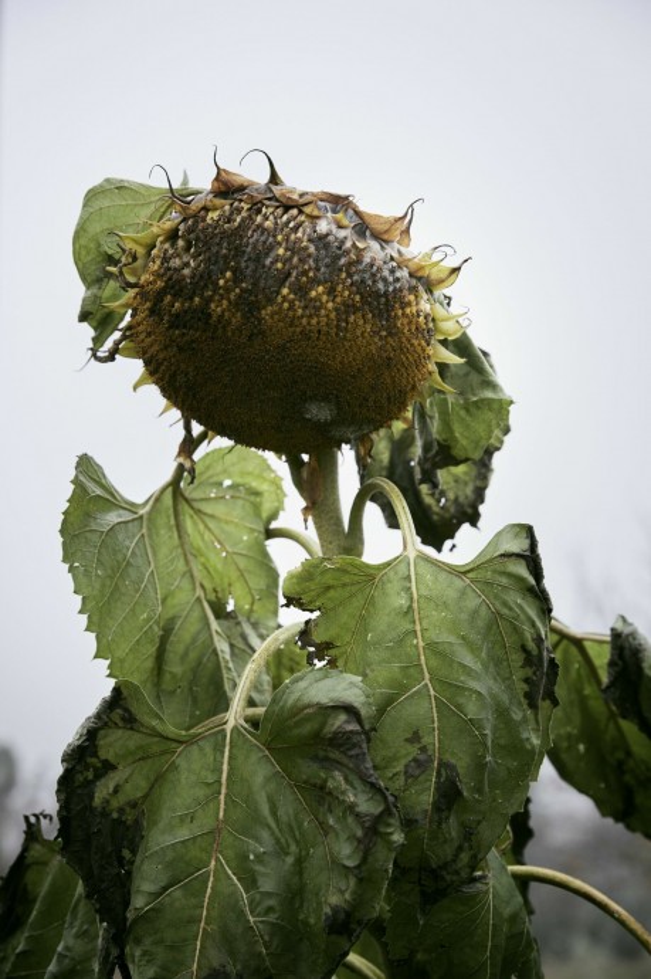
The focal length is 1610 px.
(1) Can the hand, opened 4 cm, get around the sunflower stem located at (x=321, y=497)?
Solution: yes
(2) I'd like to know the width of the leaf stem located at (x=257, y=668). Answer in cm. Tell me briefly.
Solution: Approximately 0.8 cm.
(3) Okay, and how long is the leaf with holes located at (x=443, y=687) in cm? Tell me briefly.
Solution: 18.6 cm or so.
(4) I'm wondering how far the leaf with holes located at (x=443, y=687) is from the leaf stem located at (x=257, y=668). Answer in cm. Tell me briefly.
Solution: I get 11.7 cm.
